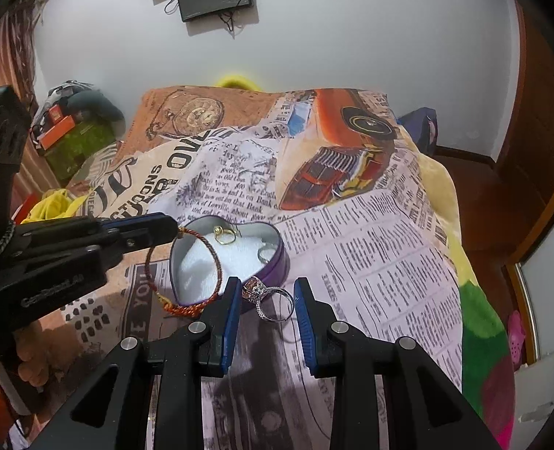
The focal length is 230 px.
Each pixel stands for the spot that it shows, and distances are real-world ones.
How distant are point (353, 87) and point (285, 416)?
1442mm

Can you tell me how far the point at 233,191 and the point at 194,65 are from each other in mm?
1278

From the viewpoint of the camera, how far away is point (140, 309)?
0.171 meters

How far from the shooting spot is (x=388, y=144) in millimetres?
411

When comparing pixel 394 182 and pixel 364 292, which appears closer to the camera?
pixel 364 292

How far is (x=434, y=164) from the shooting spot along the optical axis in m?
0.353

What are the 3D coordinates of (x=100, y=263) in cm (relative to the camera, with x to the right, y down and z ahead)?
(-7.6, 1.6, 7.5)

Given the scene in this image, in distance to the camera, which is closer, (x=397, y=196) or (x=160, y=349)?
(x=160, y=349)

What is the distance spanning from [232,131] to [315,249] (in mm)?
239

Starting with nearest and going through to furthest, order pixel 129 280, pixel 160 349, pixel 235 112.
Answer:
pixel 160 349, pixel 129 280, pixel 235 112

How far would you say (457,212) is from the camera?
31.9 cm

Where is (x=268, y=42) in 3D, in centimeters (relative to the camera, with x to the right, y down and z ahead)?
(-2.9, -100.5, 94.7)

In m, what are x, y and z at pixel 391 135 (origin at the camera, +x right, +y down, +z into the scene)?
(0.270, -0.208, 0.449)

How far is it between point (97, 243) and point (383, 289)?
0.199 m

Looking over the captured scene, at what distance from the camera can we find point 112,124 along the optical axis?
1.268 meters

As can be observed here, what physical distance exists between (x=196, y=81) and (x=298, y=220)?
1.352 metres

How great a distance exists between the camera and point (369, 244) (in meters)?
0.198

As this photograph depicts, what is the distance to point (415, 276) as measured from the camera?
0.552ft

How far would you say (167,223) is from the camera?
0.134m

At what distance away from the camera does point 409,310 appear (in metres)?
0.147

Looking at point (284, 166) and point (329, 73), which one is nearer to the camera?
point (284, 166)

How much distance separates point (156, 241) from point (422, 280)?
0.210m

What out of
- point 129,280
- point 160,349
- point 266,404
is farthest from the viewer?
point 129,280
